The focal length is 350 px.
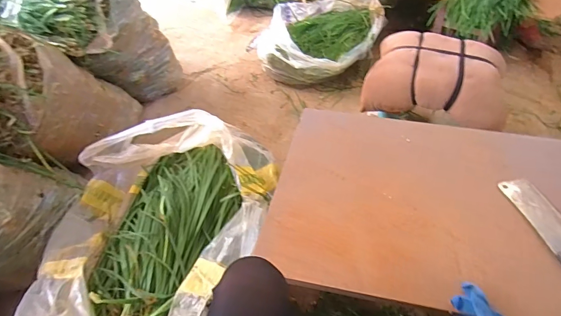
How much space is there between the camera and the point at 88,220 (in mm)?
846

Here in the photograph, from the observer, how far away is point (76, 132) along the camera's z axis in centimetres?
95.7

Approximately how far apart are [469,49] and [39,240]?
3.829ft

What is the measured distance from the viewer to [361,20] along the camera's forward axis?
1.483 m

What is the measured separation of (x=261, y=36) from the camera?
1480 millimetres

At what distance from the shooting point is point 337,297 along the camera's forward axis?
82.8 centimetres

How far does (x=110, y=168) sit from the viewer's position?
0.881m

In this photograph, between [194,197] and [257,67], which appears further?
[257,67]

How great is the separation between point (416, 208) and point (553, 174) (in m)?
0.288

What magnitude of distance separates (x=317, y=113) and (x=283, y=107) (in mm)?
579

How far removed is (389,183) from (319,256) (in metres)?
0.219

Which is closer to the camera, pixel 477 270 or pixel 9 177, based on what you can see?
pixel 477 270

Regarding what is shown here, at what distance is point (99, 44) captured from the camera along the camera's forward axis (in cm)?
103.2

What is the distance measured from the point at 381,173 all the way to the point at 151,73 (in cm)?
99.7

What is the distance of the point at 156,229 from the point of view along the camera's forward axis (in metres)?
0.692

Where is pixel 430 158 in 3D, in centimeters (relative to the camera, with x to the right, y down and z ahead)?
(31.9, 0.2, 71.7)

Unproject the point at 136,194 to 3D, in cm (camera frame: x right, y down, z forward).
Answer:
(-32.2, 7.9, 83.3)

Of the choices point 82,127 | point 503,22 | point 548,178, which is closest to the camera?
point 548,178

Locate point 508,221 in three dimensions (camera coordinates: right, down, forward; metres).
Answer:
(0.403, 0.112, 0.595)

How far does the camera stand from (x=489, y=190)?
645 mm

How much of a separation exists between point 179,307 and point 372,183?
1.283 feet

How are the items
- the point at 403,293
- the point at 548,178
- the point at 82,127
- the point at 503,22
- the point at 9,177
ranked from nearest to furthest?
1. the point at 403,293
2. the point at 548,178
3. the point at 9,177
4. the point at 82,127
5. the point at 503,22

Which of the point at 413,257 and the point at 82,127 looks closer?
the point at 413,257
